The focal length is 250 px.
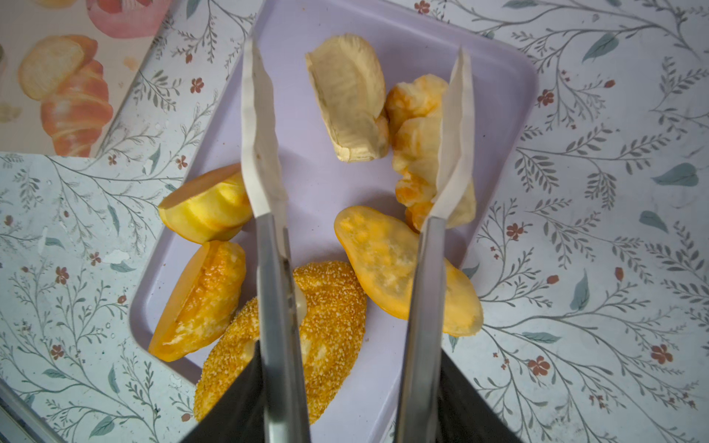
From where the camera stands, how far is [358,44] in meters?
0.160

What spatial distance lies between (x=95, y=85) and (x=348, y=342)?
0.347 m

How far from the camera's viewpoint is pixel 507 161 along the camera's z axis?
0.692 ft

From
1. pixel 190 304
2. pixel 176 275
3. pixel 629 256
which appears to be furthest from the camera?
pixel 176 275

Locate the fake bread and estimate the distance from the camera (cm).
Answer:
(387,253), 19.0 cm

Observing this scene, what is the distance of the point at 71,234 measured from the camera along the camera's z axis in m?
0.278

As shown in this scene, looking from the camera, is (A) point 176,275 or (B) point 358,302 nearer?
(B) point 358,302

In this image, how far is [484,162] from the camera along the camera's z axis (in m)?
0.218

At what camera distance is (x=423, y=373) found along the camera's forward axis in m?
0.076

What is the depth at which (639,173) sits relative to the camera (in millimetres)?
206

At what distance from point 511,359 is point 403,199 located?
0.528 ft

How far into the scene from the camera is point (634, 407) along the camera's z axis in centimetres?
19.7

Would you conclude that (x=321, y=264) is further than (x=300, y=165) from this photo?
No

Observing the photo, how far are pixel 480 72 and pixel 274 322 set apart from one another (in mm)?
253

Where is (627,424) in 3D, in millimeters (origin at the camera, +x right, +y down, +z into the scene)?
(218, 156, 196)

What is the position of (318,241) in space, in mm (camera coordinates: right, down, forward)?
(-32, 23, 235)

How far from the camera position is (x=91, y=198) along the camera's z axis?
27.7cm

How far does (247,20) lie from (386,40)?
15.1 cm
